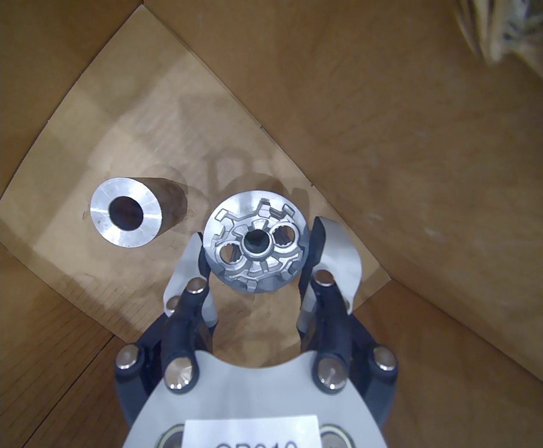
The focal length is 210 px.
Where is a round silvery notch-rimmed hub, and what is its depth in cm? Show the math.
Position in the image: (257, 233)
Edge pixels: (203, 241), (308, 241)
Size in pixels = 308 − 203 = 105 px
Actual size ≈ 5.4 cm
Distance = focal length × actual size ÷ size in pixels = 210 × 5.4 ÷ 105 = 10.8 cm
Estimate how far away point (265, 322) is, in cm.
18.9
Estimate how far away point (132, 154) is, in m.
0.15
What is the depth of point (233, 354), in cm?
19.5
